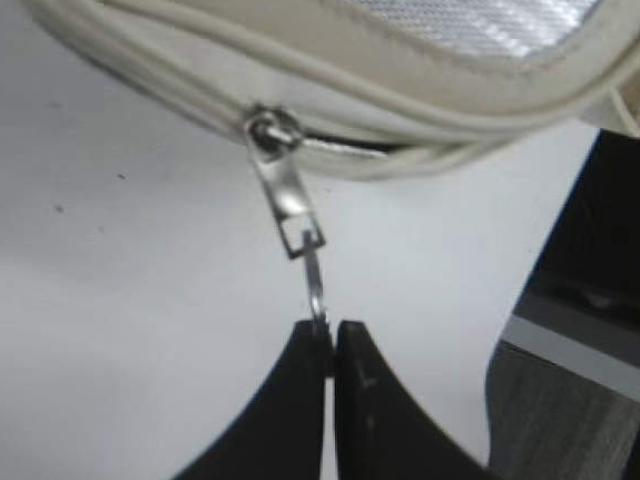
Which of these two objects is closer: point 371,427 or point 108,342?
point 371,427

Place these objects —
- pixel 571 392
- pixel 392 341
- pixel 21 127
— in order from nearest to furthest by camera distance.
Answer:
1. pixel 21 127
2. pixel 392 341
3. pixel 571 392

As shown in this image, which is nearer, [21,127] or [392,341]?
[21,127]

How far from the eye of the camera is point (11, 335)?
9.52 inches

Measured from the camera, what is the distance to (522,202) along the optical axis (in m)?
0.26

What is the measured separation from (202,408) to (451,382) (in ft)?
0.40

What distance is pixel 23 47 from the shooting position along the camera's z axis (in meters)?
0.22

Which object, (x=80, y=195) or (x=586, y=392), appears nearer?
(x=80, y=195)

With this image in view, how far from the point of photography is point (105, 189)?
0.23m

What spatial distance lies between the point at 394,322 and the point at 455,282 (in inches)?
1.37

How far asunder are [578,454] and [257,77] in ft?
4.41

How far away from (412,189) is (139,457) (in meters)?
0.18

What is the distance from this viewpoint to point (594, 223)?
56.1cm

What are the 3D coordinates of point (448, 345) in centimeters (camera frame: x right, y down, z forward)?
(6.2, 5.1, 26.9)

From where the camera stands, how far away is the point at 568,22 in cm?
9.9

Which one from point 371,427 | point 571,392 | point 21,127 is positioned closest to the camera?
point 371,427

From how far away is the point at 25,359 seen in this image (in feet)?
0.80

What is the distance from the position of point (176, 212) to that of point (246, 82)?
149 millimetres

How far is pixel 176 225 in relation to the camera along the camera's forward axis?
0.790 feet

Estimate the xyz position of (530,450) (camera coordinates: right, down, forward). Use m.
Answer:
(0.449, 0.448, 1.202)

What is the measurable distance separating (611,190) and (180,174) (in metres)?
0.47

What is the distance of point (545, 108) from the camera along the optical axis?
10.1cm

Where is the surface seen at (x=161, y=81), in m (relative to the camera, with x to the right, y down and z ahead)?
(-0.029, -0.029, 0.100)
